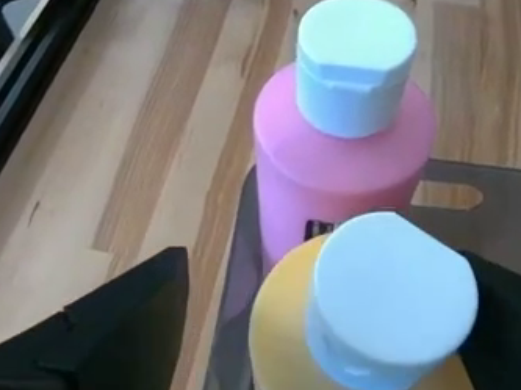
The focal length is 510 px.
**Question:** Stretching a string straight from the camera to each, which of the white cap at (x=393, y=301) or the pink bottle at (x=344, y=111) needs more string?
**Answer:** The pink bottle.

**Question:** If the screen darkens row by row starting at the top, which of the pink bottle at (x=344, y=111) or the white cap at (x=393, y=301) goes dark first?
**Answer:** The pink bottle.

